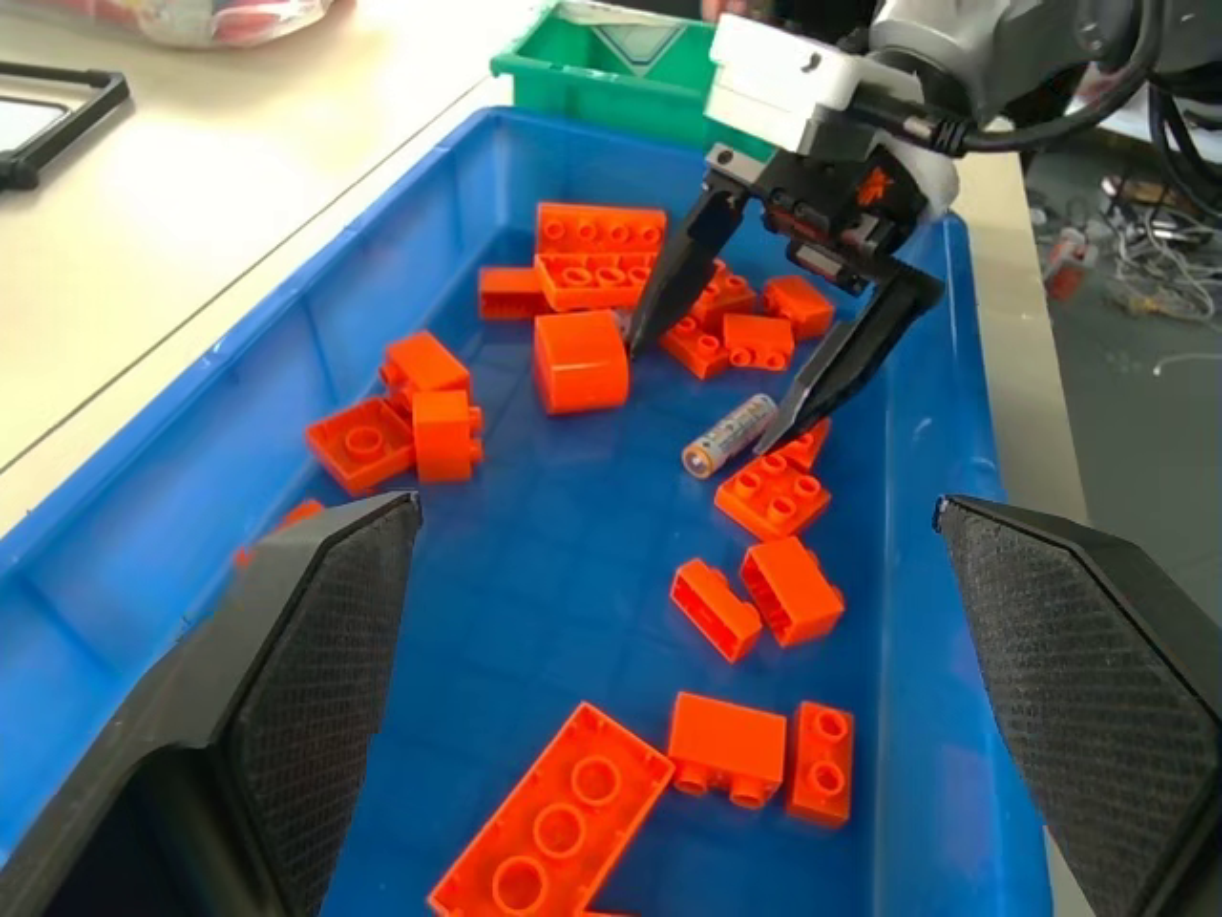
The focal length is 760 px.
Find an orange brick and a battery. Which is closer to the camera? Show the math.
Orange brick: pixel (728, 746), depth ≈ 19.1 cm
Battery: pixel (739, 428), depth ≈ 27.7 cm
Comparison: 19.1 < 27.7
Closer: orange brick
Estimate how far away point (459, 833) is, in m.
0.18
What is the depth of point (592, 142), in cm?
34.7
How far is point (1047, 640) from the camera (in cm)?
7.8
